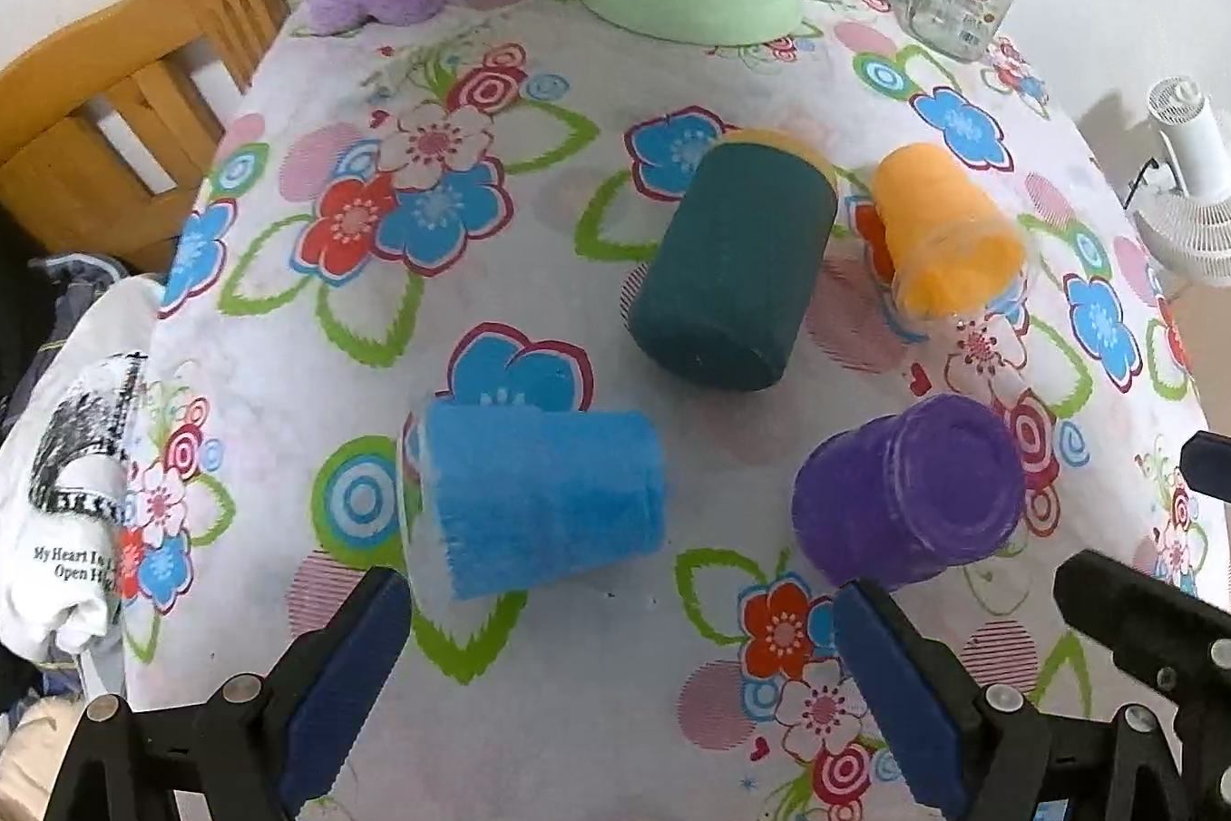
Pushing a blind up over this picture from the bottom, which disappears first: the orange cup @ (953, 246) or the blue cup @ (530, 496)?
the blue cup

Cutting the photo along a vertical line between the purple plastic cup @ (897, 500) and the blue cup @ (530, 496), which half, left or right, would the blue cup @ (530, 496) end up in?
left

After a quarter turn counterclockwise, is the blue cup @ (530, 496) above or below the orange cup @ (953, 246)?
below

